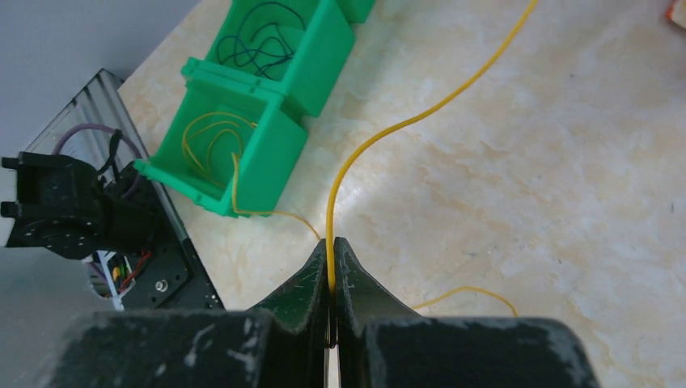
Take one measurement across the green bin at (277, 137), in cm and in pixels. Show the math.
Physical size ≈ 12.0 cm
Opposite edges: (195, 202), (254, 87)
Apparent size = √((254 − 195)² + (202 − 87)²) = 129 px
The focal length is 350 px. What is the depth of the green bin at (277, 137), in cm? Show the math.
Depth = focal length × physical size ÷ apparent size = 350 × 12.0 ÷ 129 = 32.6 cm
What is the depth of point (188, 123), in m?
0.41
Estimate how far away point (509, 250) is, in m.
0.29
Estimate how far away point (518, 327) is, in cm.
3.3
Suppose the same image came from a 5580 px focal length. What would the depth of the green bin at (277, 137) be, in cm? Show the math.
Depth = focal length × physical size ÷ apparent size = 5580 × 12.0 ÷ 129 = 519.1 cm
